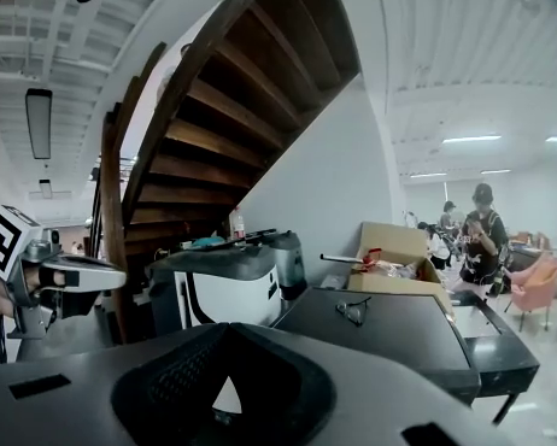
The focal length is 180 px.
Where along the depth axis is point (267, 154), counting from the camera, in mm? Approximately 1923mm.
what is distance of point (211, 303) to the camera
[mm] Approximately 703mm.
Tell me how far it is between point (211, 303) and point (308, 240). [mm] Approximately 1374mm.
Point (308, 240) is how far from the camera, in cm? Approximately 193.3cm.
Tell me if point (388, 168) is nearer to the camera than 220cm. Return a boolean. True
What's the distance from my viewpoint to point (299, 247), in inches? Approximately 64.8in.
